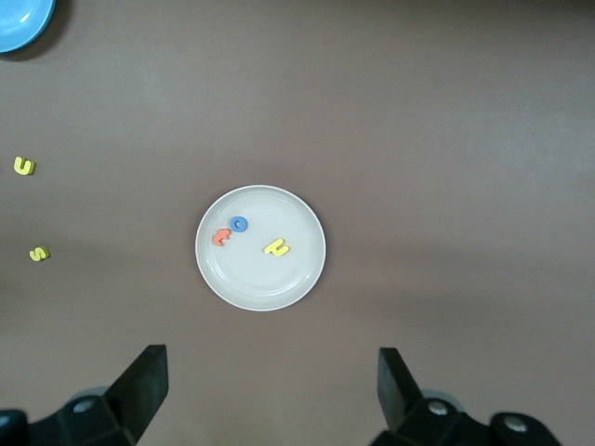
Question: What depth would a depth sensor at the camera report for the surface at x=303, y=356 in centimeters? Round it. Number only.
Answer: 60

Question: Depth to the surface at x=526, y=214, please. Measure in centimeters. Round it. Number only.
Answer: 55

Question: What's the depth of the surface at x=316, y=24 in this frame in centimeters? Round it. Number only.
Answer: 51

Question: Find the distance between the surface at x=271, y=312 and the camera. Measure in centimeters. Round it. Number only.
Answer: 59

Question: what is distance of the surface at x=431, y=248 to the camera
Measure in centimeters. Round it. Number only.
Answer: 57

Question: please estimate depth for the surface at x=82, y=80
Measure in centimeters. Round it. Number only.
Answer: 53

